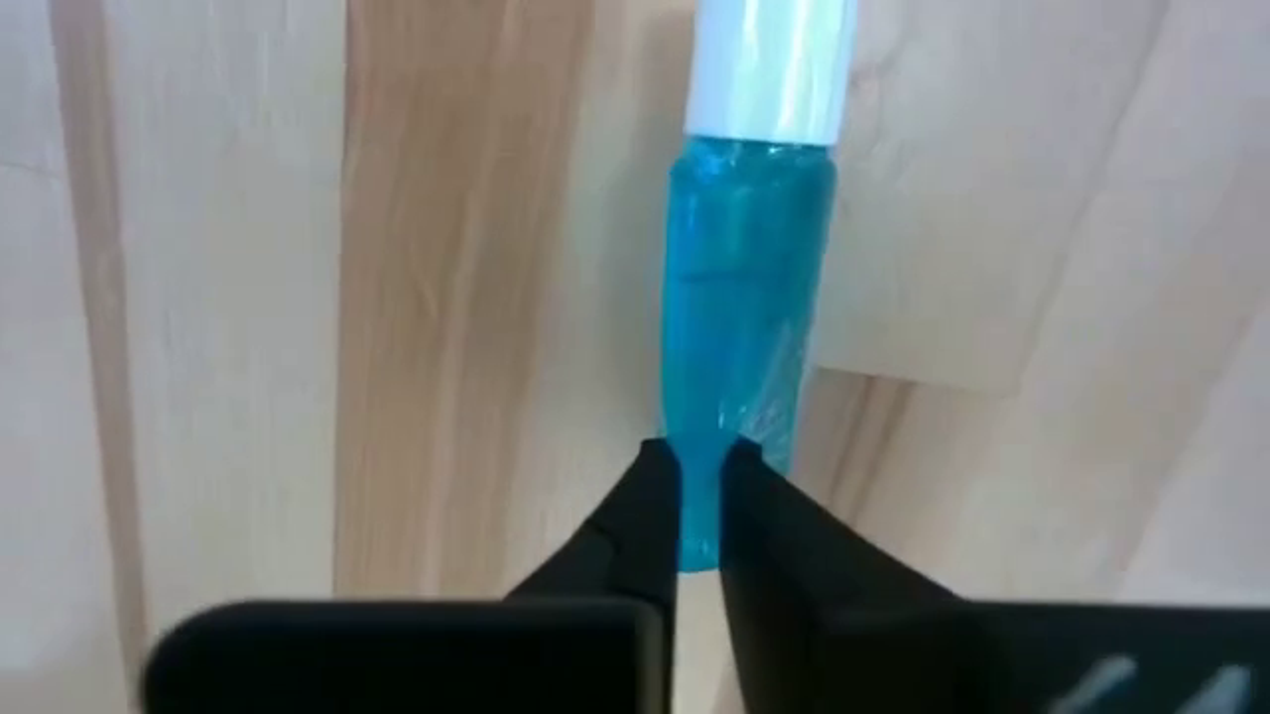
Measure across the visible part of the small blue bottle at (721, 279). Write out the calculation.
Physical size ≈ 2.4 cm
Endpoints: (665, 272), (813, 291)
Size in pixels = √((813 − 665)² + (291 − 272)²) = 149 px
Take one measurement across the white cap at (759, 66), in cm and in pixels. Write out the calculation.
Physical size ≈ 2.4 cm
Endpoints: (692, 61), (849, 74)
Size in pixels = √((849 − 692)² + (74 − 61)²) = 158 px
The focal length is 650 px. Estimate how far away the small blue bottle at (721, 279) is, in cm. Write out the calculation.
Depth = focal length × physical size ÷ size in pixels = 650 × 2.4 ÷ 149 = 10.5 cm
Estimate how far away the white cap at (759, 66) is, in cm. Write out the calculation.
Depth = focal length × physical size ÷ size in pixels = 650 × 2.4 ÷ 158 = 9.9 cm
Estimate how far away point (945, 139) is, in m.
0.107
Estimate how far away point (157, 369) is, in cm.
11.5
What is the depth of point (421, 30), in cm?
9.7
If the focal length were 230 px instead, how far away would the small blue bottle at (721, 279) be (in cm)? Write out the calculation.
Depth = focal length × physical size ÷ size in pixels = 230 × 2.4 ÷ 149 = 3.7 cm
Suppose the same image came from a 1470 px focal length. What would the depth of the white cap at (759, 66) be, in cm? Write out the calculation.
Depth = focal length × physical size ÷ size in pixels = 1470 × 2.4 ÷ 158 = 22.3 cm
